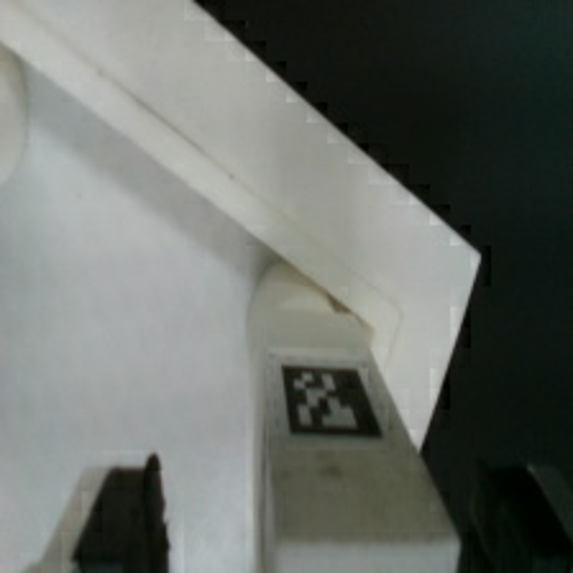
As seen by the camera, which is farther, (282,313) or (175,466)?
(175,466)

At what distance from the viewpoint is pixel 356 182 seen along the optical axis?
0.129m

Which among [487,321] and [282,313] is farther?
[487,321]

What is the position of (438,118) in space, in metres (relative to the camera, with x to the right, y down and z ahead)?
(0.058, -0.036, 0.159)

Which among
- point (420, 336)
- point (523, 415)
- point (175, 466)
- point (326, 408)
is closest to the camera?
point (326, 408)

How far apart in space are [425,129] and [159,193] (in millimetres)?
102

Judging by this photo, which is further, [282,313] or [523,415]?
[523,415]

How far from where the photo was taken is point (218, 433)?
0.165m

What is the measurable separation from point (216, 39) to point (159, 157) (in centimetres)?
2.6

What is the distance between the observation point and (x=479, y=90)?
159 millimetres

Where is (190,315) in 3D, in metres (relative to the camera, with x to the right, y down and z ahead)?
(-0.039, 0.007, 0.156)

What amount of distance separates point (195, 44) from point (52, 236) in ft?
0.230

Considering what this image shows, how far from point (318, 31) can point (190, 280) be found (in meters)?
0.070

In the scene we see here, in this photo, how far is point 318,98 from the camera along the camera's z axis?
0.151 m

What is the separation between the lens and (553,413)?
18.8 cm

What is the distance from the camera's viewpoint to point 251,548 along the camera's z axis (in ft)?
0.576

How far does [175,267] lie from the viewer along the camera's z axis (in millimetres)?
152

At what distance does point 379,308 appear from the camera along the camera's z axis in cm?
13.7

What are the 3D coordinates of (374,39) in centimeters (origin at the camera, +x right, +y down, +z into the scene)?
(3.1, -5.1, 15.0)

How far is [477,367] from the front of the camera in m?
0.179

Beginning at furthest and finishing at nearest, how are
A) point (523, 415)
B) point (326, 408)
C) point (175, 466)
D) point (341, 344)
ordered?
point (523, 415)
point (175, 466)
point (341, 344)
point (326, 408)

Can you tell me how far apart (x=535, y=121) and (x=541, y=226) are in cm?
2.6

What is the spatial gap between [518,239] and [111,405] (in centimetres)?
17.0
